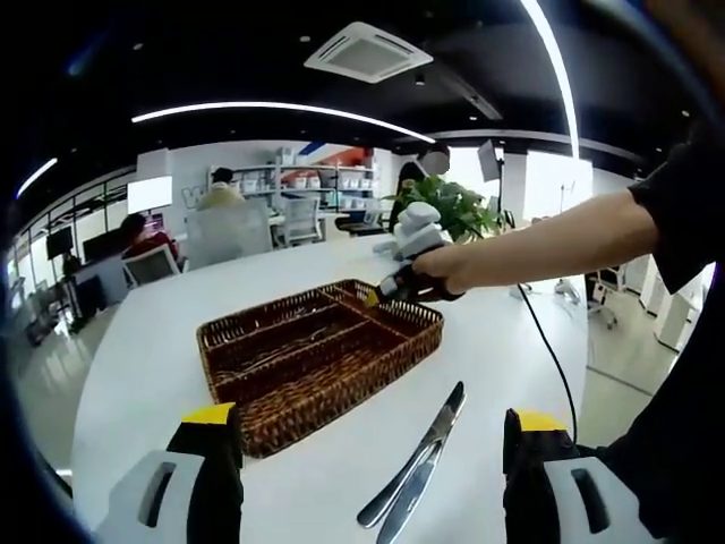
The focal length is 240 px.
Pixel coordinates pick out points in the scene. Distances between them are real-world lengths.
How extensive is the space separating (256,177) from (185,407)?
193.48 inches

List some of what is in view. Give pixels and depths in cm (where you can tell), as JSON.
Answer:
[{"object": "wicker tray", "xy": [317, 357], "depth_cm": 31.7}, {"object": "white worktop", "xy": [147, 351]}]

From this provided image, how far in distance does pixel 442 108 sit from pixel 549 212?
274.0 centimetres

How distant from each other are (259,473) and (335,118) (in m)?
5.172

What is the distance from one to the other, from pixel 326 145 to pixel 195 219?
15.135 ft

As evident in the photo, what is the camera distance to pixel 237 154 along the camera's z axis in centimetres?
352.3

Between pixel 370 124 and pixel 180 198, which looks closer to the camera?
pixel 180 198

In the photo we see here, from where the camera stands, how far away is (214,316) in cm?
45.2

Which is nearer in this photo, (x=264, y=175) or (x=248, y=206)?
(x=248, y=206)

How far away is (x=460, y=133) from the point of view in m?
3.875

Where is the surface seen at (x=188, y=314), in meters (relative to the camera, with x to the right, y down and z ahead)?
(-0.456, 0.051, 0.454)

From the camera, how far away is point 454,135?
13.118 feet

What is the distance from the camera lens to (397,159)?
567.2cm

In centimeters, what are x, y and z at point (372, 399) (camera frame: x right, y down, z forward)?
(-0.4, 13.1, 27.6)

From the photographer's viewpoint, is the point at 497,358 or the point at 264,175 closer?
the point at 497,358

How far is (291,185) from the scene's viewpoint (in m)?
4.235

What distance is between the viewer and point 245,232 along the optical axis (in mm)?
1078

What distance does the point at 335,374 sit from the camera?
0.311 meters
